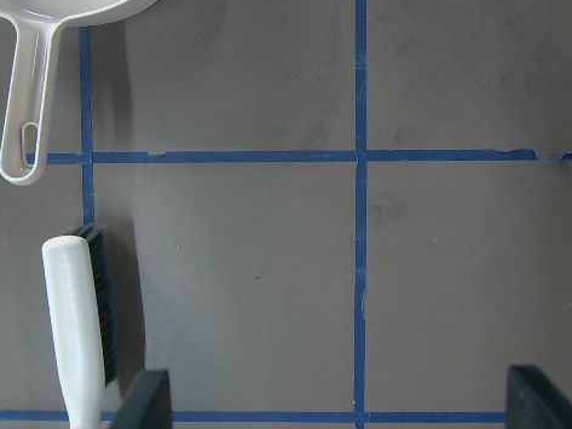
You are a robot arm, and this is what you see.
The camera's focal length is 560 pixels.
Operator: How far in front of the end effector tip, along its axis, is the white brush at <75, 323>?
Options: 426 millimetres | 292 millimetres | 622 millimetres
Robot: 292 millimetres
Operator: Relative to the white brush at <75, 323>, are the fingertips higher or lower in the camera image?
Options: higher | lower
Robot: lower
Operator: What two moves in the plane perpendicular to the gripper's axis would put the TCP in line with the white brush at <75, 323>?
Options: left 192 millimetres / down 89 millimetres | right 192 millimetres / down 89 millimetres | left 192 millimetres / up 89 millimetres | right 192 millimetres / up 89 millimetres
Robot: left 192 millimetres / down 89 millimetres
